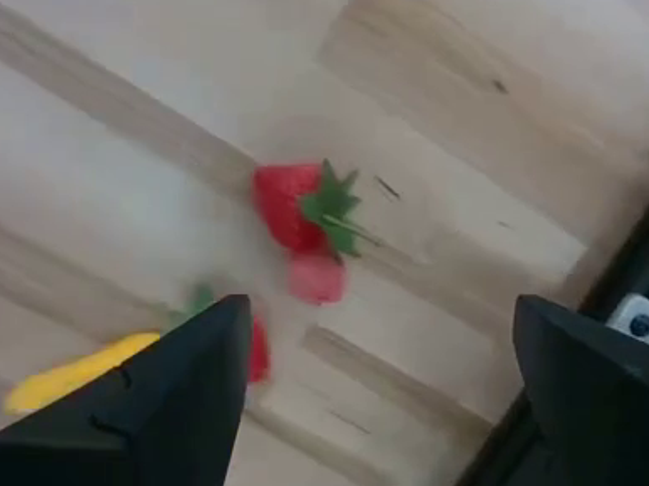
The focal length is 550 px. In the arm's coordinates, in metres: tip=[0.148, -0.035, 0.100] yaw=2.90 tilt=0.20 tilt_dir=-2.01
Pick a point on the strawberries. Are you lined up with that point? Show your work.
Strawberries: pixel (303, 212)
Going straight down, the gripper lands at: (361, 225)
Offset right in the image ≈ -0.023 m
Offset up in the image ≈ 0.008 m
Image right, in the arm's axes = (cos(yaw), sin(yaw)) = (cos(2.90), sin(2.90)) = (-0.971, 0.239)
Image up, in the arm's axes = (-sin(yaw), cos(yaw)) = (-0.239, -0.971)
Move = offset right * image right + offset up * image up = -0.023 * (-0.971, 0.239) + 0.008 * (-0.239, -0.971) = (0.020, -0.013) m
Target = tip + move = (0.148, -0.035) + (0.020, -0.013) = (0.168, -0.048) m
Length of the move = sqrt(0.020^2 + (-0.013)^2) = 0.024 m
Lined up (within 0.02 m)? 0.024 >= 0.02, so no
